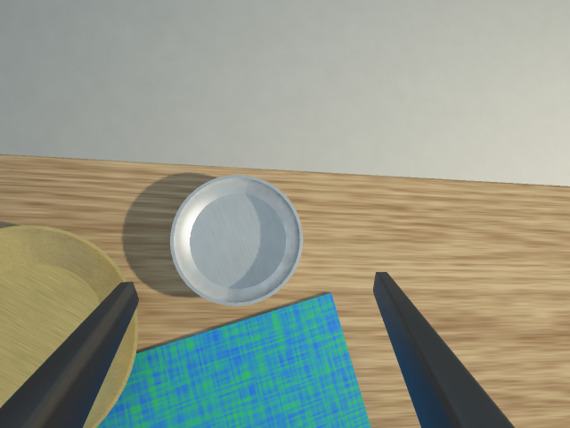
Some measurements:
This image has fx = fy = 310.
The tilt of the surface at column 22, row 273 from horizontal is 0°.
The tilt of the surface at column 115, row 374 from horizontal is 31°.
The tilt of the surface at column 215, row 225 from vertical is 90°.
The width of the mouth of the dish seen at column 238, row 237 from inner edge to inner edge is 96 millimeters.
